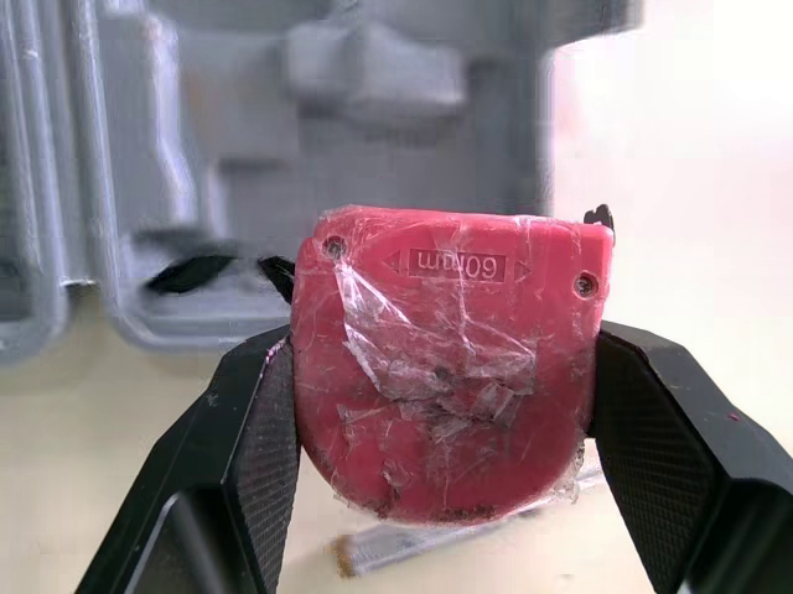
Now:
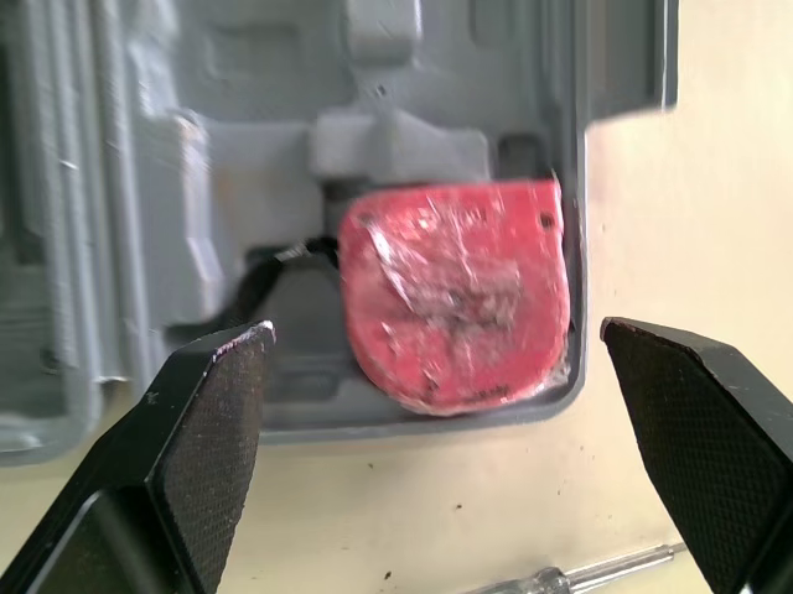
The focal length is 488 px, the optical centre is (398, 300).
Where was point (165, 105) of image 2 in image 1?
[132, 4]
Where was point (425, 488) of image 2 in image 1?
hidden
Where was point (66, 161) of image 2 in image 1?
[27, 49]
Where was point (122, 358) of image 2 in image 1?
[88, 260]
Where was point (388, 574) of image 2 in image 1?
hidden
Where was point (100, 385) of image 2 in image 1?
[66, 287]
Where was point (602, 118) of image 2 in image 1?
[572, 40]
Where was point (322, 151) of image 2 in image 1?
[295, 66]
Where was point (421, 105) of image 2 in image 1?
[395, 23]
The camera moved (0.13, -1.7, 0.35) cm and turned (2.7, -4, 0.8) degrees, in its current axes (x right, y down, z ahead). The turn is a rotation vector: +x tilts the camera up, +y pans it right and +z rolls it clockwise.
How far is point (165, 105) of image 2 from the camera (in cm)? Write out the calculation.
Same point in image 1: (132, 4)
Lens distortion: small
With the camera's turn undone = (132, 4) rotated by (-2.7, 4, -0.8) degrees = (177, 47)
Parallax in y = 47 - 105 = -58 px
Pixels from centre = 47 - 300 = -253 px
Depth = (focal length · move down - pixels from centre · move ahead) / parallax = (488 · (-1.7) - (-253) · 0.35) / (-58) = (-829.6 - (-88.55)) / (-58) = -741.05 / (-58) = 12.8 cm
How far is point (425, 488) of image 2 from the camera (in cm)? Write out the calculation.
Same point in image 1: hidden, so can't triangulate
Depth ≈ 15.1 cm
